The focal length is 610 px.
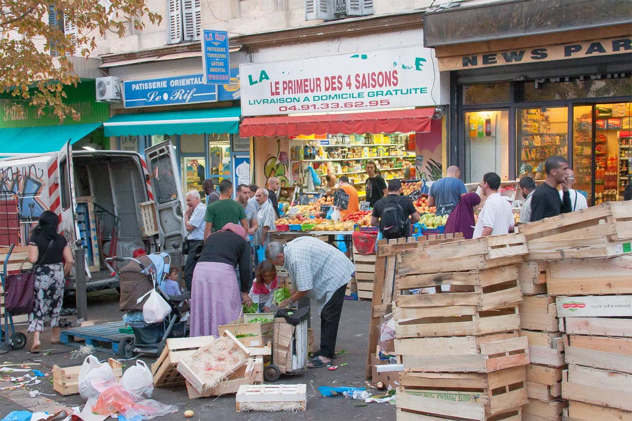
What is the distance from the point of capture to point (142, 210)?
10680 mm

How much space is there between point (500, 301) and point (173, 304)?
3874 millimetres

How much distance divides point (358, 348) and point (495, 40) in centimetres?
631

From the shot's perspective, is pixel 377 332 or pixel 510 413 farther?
pixel 377 332

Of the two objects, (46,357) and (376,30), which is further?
(376,30)

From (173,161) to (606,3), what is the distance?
7403 mm

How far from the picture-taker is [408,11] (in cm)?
1221

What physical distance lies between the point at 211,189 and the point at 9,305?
13.0 ft

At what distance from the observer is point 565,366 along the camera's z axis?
472cm

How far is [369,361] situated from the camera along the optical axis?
239 inches

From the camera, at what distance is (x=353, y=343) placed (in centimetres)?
760

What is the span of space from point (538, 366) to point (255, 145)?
11107mm

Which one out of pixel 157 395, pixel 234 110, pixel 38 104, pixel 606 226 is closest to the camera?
pixel 606 226

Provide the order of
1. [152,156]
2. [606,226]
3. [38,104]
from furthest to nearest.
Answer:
1. [38,104]
2. [152,156]
3. [606,226]

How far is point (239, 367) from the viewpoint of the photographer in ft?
19.6

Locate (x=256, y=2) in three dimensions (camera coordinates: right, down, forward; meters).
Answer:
(-1.42, -4.99, 14.57)

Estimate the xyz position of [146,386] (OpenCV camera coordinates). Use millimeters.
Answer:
(-1620, 1689, 5816)

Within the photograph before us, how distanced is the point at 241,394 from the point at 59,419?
1647 mm

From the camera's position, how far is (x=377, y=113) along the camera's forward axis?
1259 cm

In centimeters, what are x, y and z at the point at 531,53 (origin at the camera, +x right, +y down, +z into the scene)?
(372, -271, 1050)

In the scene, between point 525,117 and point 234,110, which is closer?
point 525,117

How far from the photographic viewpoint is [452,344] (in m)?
4.70

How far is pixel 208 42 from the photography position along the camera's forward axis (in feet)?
45.6
